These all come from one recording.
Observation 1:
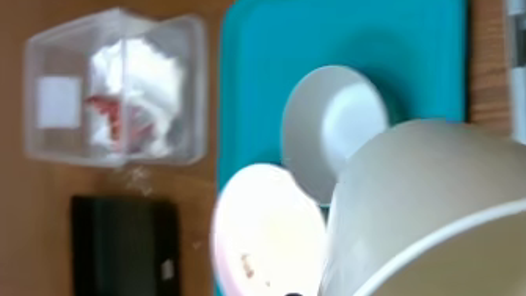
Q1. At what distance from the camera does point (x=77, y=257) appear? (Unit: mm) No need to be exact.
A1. 877 mm

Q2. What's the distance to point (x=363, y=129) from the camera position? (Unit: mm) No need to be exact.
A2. 453 mm

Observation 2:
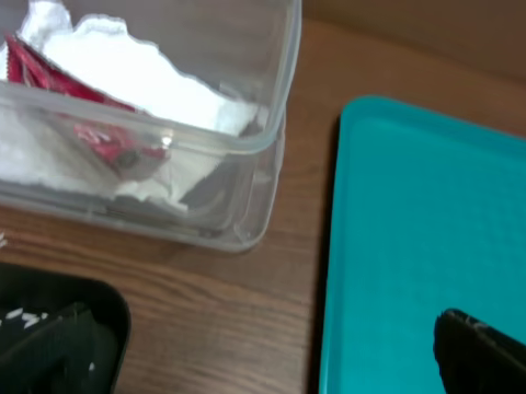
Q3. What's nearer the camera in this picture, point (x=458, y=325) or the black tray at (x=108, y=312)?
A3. point (x=458, y=325)

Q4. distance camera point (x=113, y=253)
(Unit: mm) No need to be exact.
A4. 225 mm

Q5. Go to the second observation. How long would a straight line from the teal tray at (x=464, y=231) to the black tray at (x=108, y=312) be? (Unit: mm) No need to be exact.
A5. 271 mm

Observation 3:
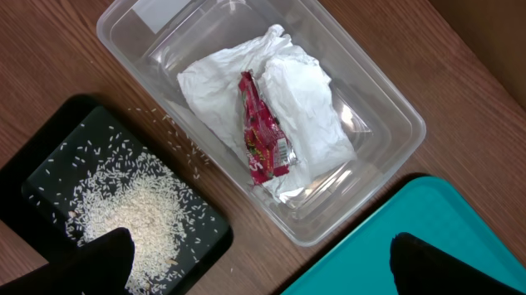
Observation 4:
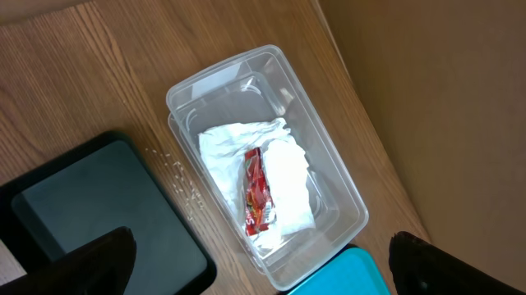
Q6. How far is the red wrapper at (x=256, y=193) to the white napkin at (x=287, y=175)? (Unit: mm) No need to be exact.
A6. 71 mm

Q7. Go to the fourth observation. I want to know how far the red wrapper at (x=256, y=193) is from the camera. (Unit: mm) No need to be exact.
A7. 414 mm

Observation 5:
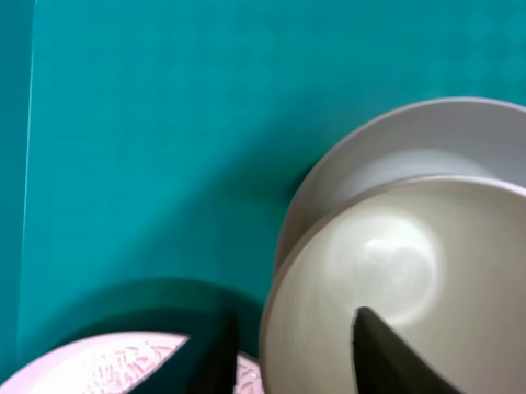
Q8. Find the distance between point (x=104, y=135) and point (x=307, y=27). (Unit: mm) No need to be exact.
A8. 108 mm

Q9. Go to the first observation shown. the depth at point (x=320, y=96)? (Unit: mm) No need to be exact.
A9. 463 mm

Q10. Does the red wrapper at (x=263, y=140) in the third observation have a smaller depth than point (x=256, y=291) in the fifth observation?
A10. no

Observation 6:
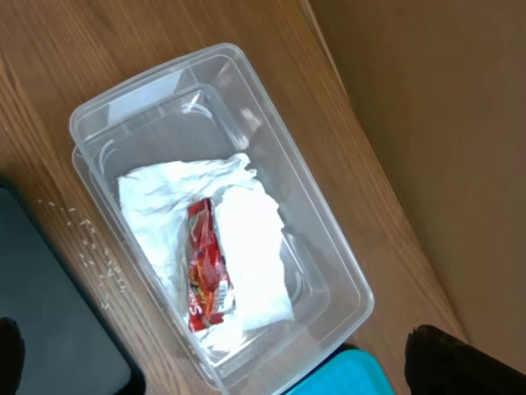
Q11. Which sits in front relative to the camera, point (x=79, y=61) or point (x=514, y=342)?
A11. point (x=79, y=61)

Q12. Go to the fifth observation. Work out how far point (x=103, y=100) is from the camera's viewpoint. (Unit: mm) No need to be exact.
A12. 175 mm

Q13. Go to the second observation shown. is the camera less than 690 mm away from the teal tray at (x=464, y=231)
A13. yes

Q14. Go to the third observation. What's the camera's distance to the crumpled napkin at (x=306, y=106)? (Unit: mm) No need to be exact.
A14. 348 mm

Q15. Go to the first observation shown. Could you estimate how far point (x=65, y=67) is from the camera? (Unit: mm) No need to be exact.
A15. 848 mm

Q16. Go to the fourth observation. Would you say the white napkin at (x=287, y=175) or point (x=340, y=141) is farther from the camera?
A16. point (x=340, y=141)

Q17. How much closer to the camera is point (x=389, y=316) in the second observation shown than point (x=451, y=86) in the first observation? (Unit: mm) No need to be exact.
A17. 158 mm

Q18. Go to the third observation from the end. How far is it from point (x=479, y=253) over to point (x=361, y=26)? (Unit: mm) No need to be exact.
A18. 476 mm

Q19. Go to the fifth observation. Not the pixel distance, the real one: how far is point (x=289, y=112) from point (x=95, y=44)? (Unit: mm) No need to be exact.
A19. 98 mm

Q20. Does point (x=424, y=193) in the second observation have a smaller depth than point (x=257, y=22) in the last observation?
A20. yes

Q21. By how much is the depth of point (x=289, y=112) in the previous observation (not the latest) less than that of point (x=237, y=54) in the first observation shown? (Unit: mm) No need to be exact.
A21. 431 mm

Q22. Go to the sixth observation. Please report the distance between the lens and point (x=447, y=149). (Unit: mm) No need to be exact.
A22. 504 mm

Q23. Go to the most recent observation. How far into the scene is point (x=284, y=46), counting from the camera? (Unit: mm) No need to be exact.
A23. 541 mm

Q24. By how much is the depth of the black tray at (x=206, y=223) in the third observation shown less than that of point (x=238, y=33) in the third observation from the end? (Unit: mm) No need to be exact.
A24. 118 mm

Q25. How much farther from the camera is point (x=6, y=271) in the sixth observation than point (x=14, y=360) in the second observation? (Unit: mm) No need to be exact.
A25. 306 mm

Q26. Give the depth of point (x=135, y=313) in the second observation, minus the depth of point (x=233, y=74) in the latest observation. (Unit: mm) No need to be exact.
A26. -207 mm

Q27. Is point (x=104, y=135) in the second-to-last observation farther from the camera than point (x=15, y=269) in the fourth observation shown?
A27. no

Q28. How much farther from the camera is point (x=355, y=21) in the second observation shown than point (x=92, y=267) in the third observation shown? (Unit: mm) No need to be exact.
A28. 386 mm

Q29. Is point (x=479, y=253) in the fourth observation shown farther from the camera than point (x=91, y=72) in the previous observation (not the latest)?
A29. yes

